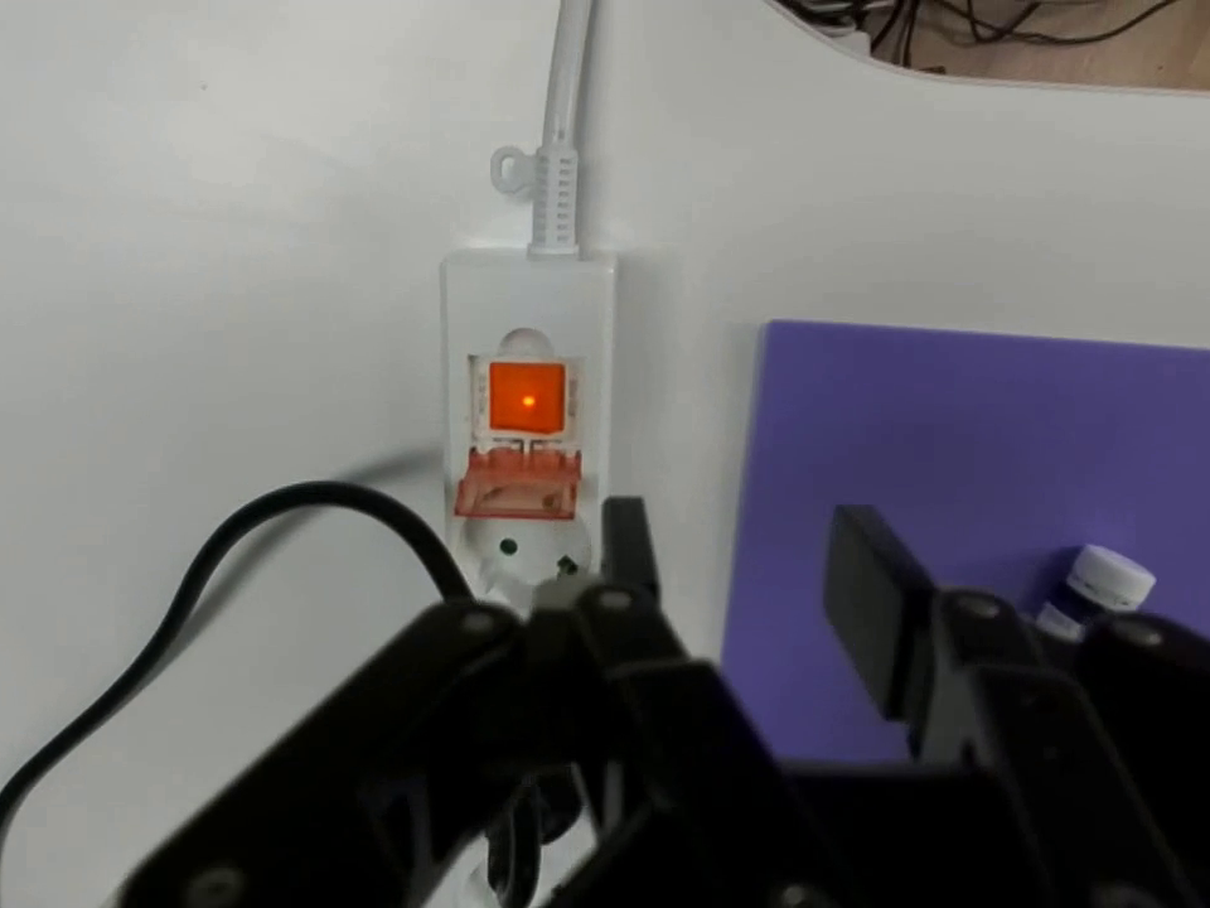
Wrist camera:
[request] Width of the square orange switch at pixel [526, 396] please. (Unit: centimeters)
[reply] roughly 2.2 cm
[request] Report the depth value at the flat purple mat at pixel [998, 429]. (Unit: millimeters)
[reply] Close to 302 mm.
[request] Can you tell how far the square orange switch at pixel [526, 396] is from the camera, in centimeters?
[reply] Depth: 26.5 cm.
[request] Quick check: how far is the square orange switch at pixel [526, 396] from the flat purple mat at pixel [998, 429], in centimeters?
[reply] Around 15.7 cm.
